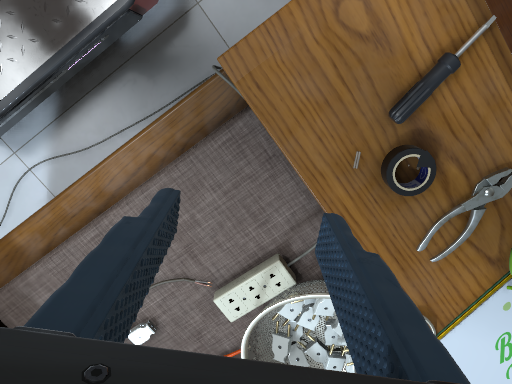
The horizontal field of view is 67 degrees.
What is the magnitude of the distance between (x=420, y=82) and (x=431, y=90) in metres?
0.013

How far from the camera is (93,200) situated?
58.7cm

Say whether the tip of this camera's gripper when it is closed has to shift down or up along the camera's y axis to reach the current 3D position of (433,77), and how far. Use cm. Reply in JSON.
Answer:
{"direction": "up", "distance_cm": 12.5}

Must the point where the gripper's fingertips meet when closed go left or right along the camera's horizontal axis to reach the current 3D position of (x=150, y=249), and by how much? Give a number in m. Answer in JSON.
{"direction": "left", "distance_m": 0.034}

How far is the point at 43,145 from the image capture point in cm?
95.0

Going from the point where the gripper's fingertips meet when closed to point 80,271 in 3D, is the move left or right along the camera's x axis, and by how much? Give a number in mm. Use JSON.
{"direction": "left", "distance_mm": 48}

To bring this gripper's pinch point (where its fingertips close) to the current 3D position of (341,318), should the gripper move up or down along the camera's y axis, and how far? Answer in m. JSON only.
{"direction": "down", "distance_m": 0.033}

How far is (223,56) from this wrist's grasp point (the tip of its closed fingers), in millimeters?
236

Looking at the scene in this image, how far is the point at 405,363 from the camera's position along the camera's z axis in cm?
9.9

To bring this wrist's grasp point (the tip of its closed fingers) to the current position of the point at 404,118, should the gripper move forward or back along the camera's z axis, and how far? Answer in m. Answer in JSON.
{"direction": "forward", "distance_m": 0.174}

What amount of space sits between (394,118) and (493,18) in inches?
4.89

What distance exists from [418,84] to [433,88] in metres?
0.014

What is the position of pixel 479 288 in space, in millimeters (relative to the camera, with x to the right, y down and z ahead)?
(262, 113, 458)

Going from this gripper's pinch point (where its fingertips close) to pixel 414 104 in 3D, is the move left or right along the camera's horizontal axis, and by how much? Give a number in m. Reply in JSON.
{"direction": "right", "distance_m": 0.157}

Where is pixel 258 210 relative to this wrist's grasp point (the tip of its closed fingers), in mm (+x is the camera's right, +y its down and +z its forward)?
(7, 10, 348)

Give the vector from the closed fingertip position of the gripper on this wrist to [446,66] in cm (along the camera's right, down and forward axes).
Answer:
(18.3, -13.4, 15.9)

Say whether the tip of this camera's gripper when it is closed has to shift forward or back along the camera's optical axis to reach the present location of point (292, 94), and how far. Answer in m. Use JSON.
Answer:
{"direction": "forward", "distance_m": 0.183}

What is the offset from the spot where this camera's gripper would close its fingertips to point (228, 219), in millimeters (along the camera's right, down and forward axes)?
(-36, 23, 352)

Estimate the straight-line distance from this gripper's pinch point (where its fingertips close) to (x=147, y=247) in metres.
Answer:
0.079

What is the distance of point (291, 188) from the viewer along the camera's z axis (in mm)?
546
